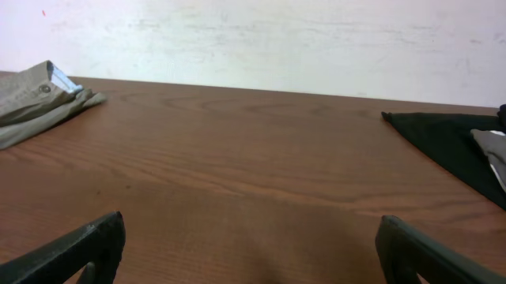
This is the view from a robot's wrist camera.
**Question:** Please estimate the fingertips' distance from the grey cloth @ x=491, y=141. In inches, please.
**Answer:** About 17.4 in.

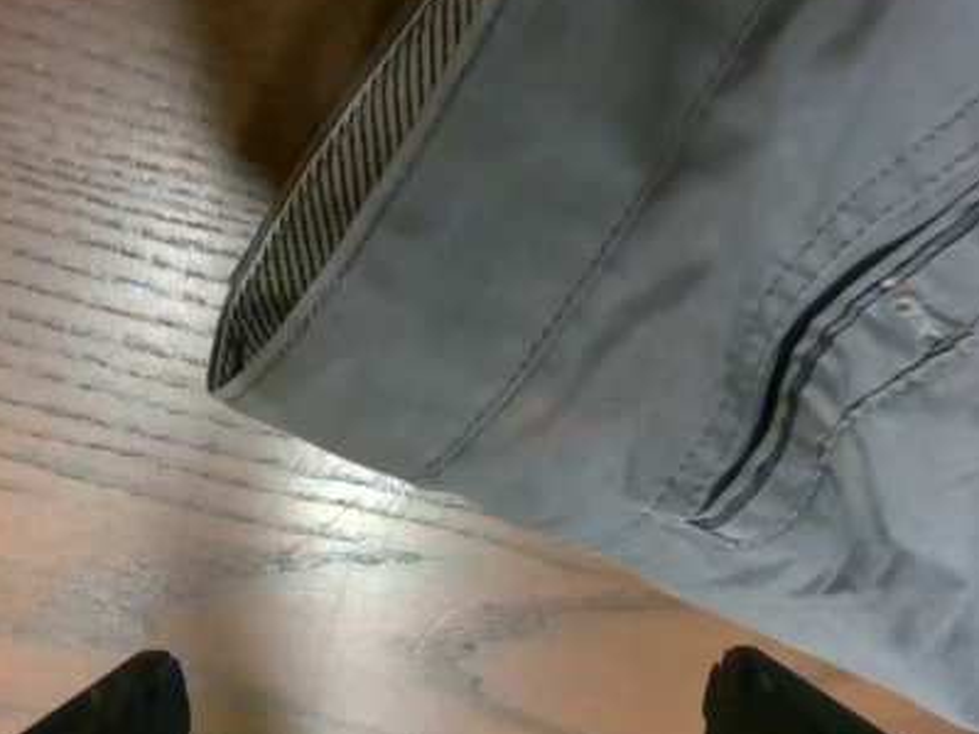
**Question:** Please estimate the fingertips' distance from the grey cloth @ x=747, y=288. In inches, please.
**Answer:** About 4.3 in.

